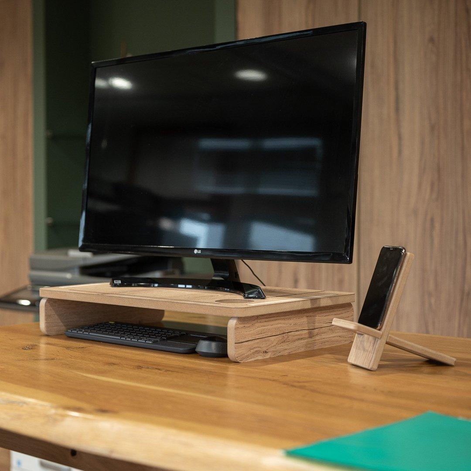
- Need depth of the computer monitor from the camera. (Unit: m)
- 1.88 m
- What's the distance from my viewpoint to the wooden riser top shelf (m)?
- 1.73 m
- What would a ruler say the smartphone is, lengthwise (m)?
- 0.15 m
